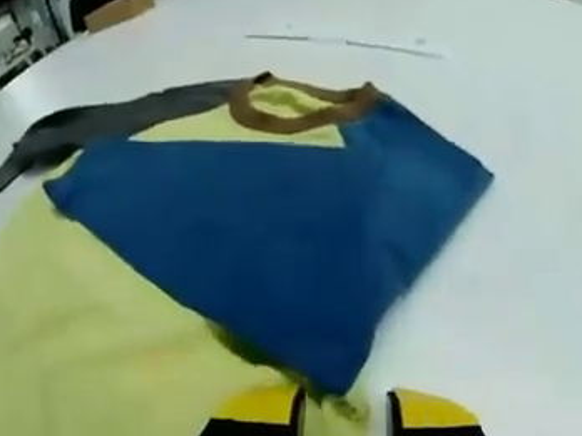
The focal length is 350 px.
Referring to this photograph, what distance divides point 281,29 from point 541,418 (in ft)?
1.683

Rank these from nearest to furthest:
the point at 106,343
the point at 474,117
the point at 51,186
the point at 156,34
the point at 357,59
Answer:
1. the point at 106,343
2. the point at 474,117
3. the point at 51,186
4. the point at 357,59
5. the point at 156,34

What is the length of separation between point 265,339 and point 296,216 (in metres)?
0.067

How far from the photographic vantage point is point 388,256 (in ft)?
0.487

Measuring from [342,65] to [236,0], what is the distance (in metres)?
0.595

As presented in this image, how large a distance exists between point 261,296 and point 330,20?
440mm

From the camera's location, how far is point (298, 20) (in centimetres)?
47.9

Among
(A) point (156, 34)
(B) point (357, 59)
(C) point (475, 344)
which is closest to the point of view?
(C) point (475, 344)

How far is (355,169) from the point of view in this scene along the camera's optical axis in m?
0.199

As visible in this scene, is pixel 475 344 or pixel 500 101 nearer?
pixel 475 344

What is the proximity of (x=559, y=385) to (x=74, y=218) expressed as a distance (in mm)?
302

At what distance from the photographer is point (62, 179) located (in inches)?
10.33

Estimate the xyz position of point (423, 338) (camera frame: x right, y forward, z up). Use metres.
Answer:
(0.053, 0.130, -0.049)

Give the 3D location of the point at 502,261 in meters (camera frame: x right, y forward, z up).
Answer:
(0.098, 0.144, -0.020)

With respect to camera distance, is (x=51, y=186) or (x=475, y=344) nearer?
(x=475, y=344)

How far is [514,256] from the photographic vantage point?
14.4cm

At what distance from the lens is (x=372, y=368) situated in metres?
0.127

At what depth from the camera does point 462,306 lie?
0.441 ft

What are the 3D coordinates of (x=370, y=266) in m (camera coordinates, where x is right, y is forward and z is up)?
(0.034, 0.148, -0.021)

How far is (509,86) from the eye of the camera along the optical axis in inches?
9.92

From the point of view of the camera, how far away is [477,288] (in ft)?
0.453

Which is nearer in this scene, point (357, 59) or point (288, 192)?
point (288, 192)

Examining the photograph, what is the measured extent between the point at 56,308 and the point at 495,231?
0.254 meters
